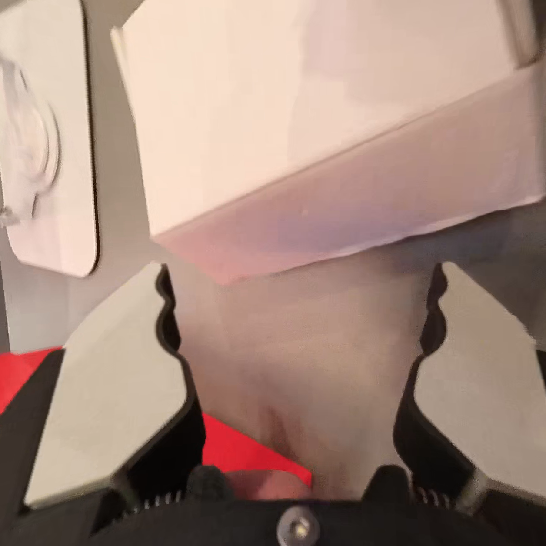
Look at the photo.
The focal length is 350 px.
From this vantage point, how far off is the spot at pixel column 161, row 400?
7.3 centimeters
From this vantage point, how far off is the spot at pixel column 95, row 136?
29.8 centimeters
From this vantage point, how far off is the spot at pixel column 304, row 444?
21.2 centimeters
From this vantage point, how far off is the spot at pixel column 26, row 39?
33.2 centimeters
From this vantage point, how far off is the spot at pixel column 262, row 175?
12.6 centimeters
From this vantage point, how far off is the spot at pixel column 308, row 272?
19.6 centimeters
